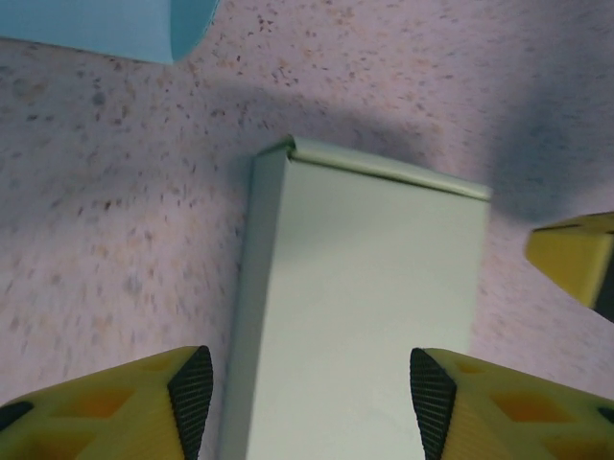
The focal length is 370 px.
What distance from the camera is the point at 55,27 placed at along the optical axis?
0.13 metres

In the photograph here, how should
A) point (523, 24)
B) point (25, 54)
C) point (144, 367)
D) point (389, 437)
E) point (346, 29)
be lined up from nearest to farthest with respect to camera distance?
point (144, 367) < point (25, 54) < point (389, 437) < point (346, 29) < point (523, 24)

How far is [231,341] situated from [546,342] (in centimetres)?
23.3

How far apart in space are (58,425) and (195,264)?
0.10m

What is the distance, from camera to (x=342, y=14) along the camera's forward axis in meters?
0.18

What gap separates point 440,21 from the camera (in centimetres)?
20.4

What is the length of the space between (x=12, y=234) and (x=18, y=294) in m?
0.02

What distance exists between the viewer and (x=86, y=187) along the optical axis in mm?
138

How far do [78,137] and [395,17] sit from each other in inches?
6.30

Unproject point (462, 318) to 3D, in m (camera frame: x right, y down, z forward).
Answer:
(0.071, 0.040, 0.168)

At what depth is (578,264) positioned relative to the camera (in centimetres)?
16.7

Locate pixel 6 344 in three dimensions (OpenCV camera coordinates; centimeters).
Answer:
(-10.7, 4.1, 13.1)

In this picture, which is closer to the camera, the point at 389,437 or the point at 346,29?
the point at 389,437

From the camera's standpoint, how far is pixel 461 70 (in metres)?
0.21

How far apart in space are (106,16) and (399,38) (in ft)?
0.45

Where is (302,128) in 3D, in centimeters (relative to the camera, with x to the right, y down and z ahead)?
(-0.2, -4.7, 17.4)

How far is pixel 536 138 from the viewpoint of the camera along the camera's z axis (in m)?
0.25

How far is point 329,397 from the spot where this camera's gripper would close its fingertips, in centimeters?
5.7

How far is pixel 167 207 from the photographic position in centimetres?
15.1

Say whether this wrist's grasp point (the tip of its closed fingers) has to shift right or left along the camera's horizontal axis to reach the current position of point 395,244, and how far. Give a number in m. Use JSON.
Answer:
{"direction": "right", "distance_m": 0.034}

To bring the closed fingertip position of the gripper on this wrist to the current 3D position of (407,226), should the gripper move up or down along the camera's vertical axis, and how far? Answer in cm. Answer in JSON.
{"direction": "up", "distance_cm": 3.5}

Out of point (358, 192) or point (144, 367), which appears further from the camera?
point (358, 192)

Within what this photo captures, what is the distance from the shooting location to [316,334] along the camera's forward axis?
13.7 cm

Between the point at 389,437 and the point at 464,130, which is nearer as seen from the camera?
the point at 389,437

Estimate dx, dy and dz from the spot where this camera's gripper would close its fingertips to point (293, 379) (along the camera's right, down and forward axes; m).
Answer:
(-0.006, 0.020, 0.041)

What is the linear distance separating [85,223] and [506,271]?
0.24 meters

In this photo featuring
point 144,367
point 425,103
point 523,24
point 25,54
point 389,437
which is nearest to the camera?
point 144,367
